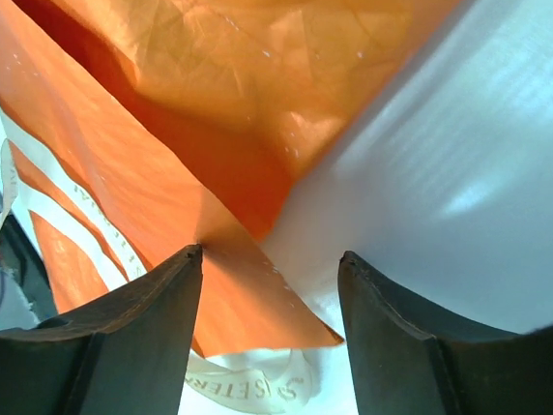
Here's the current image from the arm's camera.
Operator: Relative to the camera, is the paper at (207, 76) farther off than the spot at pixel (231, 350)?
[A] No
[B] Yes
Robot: A
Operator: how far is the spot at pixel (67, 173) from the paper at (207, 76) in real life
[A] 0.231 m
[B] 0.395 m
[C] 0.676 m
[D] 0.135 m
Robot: D
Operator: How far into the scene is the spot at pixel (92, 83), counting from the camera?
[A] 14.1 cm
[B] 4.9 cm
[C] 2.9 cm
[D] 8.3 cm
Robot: A
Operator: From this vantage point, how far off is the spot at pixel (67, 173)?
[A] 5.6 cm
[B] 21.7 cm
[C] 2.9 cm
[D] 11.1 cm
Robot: B
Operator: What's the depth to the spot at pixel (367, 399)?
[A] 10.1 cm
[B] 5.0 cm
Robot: A
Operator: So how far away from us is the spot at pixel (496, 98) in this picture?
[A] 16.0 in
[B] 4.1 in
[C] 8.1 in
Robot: B
